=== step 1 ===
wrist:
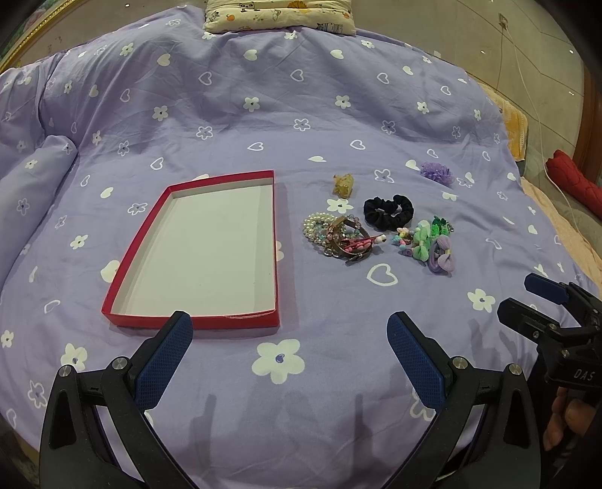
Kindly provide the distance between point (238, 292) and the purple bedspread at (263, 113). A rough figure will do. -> 474 millimetres
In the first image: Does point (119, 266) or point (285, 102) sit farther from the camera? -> point (285, 102)
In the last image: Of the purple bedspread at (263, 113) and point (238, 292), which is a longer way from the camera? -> the purple bedspread at (263, 113)
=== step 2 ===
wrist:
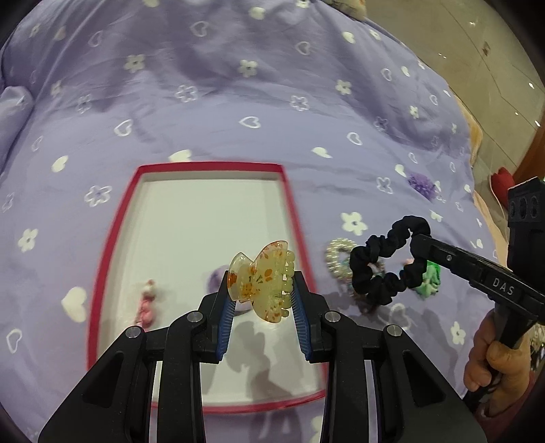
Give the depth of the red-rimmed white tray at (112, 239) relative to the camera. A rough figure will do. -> 192 millimetres
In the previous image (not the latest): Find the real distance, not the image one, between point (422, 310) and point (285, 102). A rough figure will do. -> 562 millimetres
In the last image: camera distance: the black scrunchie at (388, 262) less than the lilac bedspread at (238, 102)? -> yes
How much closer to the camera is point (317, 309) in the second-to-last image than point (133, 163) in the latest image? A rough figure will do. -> 46 millimetres
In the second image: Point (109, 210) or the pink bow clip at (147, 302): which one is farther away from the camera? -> point (109, 210)
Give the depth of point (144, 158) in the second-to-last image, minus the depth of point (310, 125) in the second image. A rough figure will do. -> 68 millimetres
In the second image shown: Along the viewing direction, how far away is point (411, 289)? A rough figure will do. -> 232 millimetres
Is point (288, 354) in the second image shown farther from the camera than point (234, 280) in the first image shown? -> no
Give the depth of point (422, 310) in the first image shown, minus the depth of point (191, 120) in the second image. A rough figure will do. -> -122 millimetres
